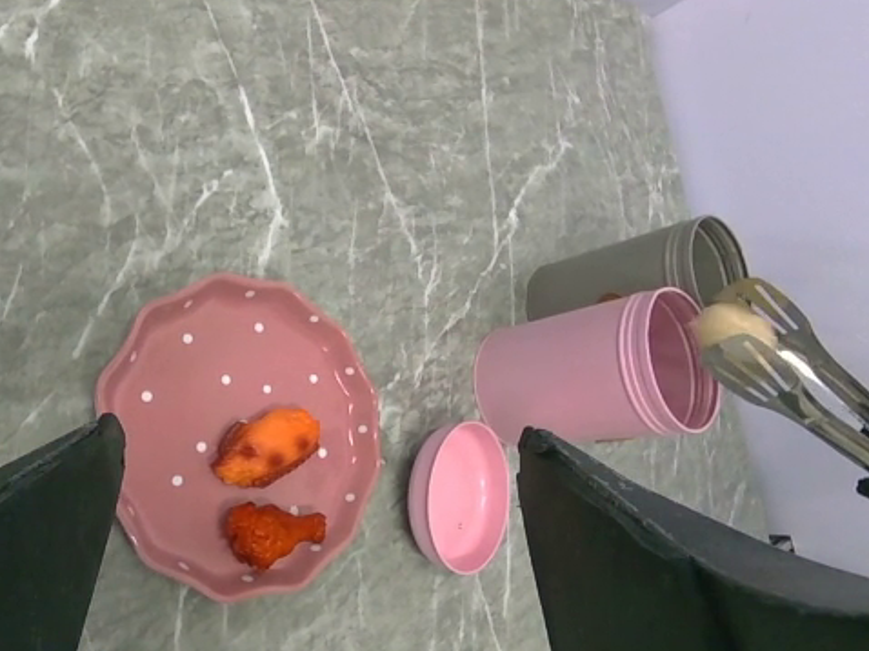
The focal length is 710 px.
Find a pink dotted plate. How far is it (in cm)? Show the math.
Pixel: (233, 346)
Edges: (211, 277), (274, 591)
Size in pixels = √((274 − 211)² + (591 − 277)²) = 320 px
Physical size ≈ 19.2 cm
Distance from the camera = focal length × physical size / size in pixels = 710 × 19.2 / 320 = 42.6 cm
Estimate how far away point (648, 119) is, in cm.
86.8
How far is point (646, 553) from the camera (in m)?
0.085
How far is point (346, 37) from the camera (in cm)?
56.9
